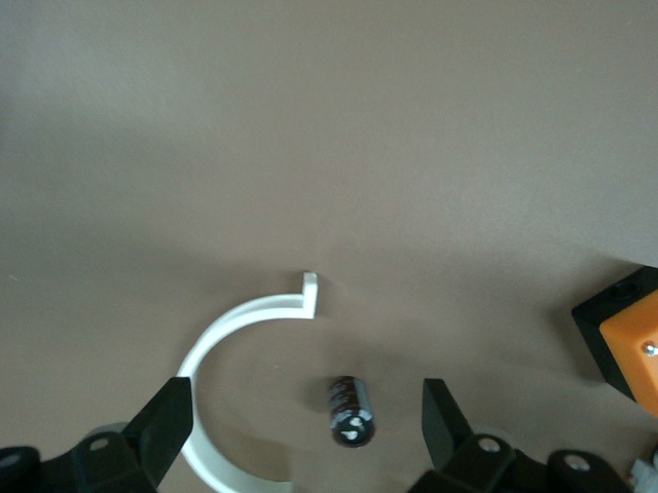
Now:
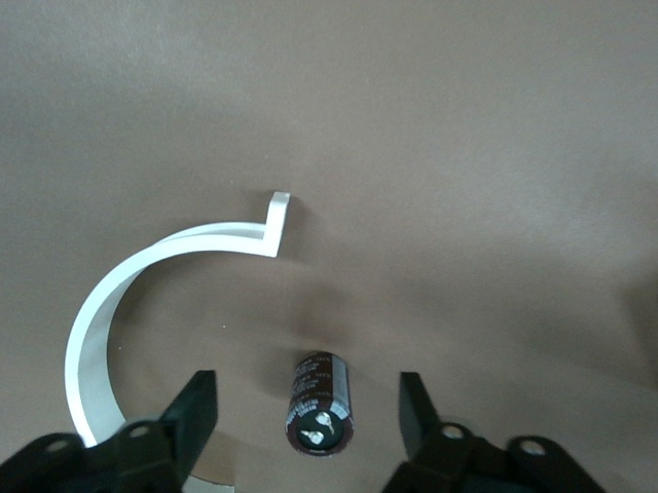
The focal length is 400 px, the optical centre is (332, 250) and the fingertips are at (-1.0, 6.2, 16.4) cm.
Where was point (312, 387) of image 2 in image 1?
[345, 402]
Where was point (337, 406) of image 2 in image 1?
[363, 412]
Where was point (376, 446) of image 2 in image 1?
[390, 438]
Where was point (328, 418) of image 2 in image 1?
[359, 421]
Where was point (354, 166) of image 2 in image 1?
[358, 249]
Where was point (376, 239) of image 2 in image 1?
[377, 295]
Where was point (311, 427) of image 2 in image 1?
[348, 428]
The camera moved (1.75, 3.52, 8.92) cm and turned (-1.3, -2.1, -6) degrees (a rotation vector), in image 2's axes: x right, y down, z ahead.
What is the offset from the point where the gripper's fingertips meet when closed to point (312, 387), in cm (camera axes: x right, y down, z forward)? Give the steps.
In image 1: (345, 402)
Lens distortion: small
Without the rotation = (345, 402) rotated by (1.3, 2.1, 6) degrees = (344, 393)
Disparity in x = 344 − 312 = 32 px
Pixels from centre = 344 − 332 = 12 px
Depth = (focal length × move right − pixels from centre × move ahead) / disparity = (400 × 1.75 − 12 × 8.92) / 32 = (700 − 107.04) / 32 = 592.96 / 32 = 18.5 cm
Right of the camera = (x − centre x) × depth / focal length = (312 − 332) × 18.5 / 400 = -0.9 cm
Down from the camera = (y − centre y) × depth / focal length = (387 − 250) × 18.5 / 400 = 6.3 cm
From the fingertips = (right, down, depth) − fingertips = (-0.9, 6.3, 18.5) − (-1.0, 6.2, 16.4) = (0.1, 0.1, 2.1) cm
Is that point where the fingertips would close? no
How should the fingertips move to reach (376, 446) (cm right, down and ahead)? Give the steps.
In image 1: (390, 438)
Lens distortion: small, but the parallax is too slight for a reliable depth
Estimated depth ≈ 22.2 cm
Right of the camera = (x − centre x) × depth / focal length = (376 − 332) × 22.2 / 400 = 2.4 cm
Down from the camera = (y − centre y) × depth / focal length = (446 − 250) × 22.2 / 400 = 10.9 cm
From the fingertips = (right, down, depth) − fingertips = (2.4, 10.9, 22.2) − (-1.0, 6.2, 16.4) = (3.4, 4.7, 5.8) cm
Is that point where the fingertips would close? no
